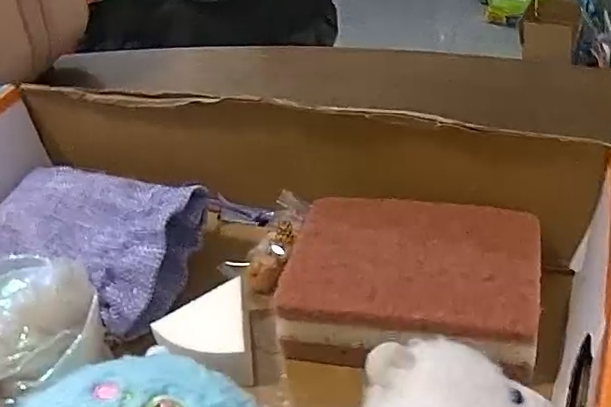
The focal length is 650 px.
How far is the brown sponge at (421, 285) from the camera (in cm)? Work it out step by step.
Real size ≈ 9.8 cm
Edge pixels: (282, 275), (539, 294)
Apparent size = √((539 − 282)² + (294 − 275)²) = 258 px
Distance from the camera = focal length × real size ÷ apparent size = 650 × 9.8 ÷ 258 = 24.7 cm
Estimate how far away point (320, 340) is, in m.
0.243
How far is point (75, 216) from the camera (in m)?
0.275
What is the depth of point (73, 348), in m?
0.208
